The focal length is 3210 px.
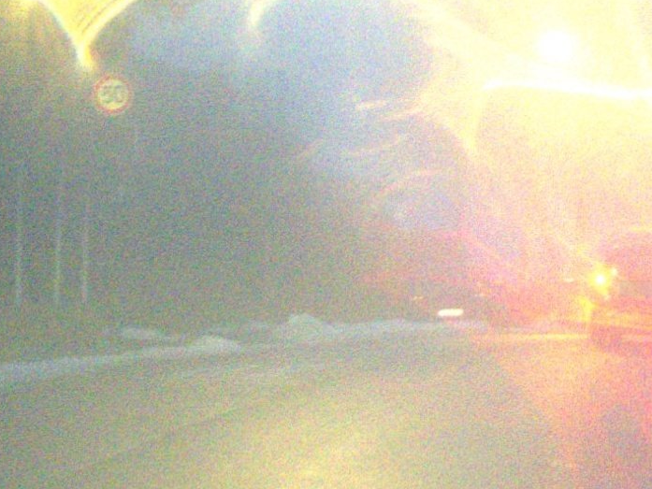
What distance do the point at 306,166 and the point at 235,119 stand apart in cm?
1982

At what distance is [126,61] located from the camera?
4482 centimetres

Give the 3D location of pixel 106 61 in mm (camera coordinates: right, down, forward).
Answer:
(-3098, -2561, 45085)

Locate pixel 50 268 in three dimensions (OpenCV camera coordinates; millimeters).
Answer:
(-3550, 311, 41255)

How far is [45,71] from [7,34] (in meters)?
3.44

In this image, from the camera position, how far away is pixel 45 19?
42292 millimetres

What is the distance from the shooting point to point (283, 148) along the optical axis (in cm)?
6488

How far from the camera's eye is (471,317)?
225 feet

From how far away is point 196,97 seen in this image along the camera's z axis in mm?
44843

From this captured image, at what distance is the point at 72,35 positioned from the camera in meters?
45.5

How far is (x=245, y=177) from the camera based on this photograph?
6548 cm

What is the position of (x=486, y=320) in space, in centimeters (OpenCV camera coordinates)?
(343, 162, 6871)

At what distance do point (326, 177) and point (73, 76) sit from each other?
1993 cm

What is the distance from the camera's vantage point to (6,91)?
44.2m

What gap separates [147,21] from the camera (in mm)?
44885
